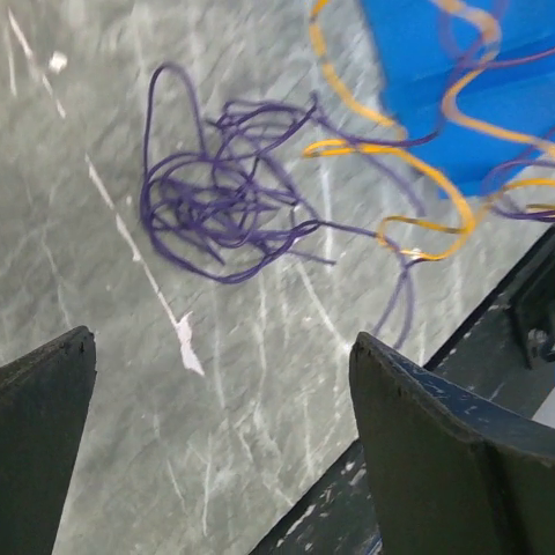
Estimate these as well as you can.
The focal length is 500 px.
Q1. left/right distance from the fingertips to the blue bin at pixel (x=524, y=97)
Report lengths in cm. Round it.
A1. 14 right

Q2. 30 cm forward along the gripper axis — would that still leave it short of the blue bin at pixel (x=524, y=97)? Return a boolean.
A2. False

